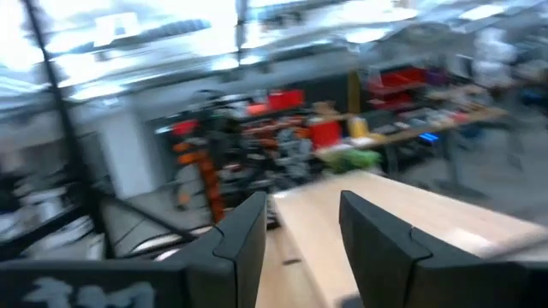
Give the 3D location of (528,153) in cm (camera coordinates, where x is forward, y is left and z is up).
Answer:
(330.5, -304.9, 2.5)

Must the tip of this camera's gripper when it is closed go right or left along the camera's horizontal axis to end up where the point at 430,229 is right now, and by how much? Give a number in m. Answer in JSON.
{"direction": "right", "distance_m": 0.138}

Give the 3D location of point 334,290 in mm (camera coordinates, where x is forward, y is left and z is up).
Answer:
(205, -44, -100)

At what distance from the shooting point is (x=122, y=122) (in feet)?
17.08

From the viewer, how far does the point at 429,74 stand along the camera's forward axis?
4.49 m

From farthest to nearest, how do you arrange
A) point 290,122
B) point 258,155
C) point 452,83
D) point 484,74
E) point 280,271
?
point 452,83 > point 484,74 > point 290,122 > point 258,155 > point 280,271

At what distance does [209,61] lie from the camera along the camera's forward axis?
15.782 ft

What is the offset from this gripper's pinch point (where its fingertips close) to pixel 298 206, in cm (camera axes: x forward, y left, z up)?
(30.6, -2.4, -5.8)

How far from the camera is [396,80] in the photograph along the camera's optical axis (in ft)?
15.77

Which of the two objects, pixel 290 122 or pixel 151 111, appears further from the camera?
pixel 151 111

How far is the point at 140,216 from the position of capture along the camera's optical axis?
0.71 m

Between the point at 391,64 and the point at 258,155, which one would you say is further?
the point at 391,64

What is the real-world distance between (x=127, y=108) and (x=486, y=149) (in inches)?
235.28

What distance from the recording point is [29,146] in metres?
4.12

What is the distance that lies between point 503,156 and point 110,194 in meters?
4.30

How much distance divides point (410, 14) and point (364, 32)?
802mm

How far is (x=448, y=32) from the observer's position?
4.82 meters

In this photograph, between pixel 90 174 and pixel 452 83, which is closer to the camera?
pixel 90 174

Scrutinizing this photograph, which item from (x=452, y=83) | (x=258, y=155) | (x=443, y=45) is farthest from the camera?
(x=443, y=45)

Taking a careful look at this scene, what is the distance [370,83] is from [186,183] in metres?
3.67

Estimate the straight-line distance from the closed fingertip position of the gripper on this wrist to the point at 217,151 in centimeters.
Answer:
50.7

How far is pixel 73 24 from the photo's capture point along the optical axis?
346.6 cm

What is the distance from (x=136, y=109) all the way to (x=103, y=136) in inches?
34.08

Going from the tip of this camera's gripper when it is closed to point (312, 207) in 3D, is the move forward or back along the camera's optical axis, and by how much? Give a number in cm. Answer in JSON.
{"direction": "forward", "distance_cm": 28.8}

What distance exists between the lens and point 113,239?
2.305ft

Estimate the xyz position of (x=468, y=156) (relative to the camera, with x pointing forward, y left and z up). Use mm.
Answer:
(3825, -2691, -7)

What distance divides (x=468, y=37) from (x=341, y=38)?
2209mm
